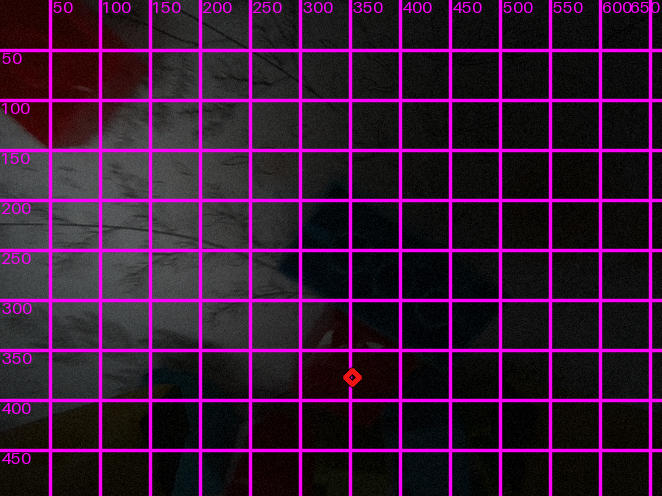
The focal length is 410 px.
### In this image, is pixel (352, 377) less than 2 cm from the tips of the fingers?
No.

